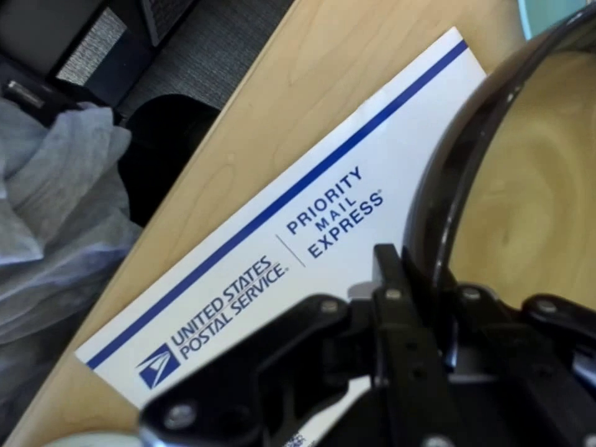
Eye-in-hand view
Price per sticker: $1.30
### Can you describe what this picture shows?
A black robotic gripper is next to a dark-rimmed round container, with a white postal mailer lying on a light wooden surface.

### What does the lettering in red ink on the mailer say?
The lettering is blue, not red.

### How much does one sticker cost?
One sticker costs $1.30.

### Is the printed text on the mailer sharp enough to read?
Yes, it's readable.

### What distance is the point at (144,426) from the camera at?
about 81 millimetres

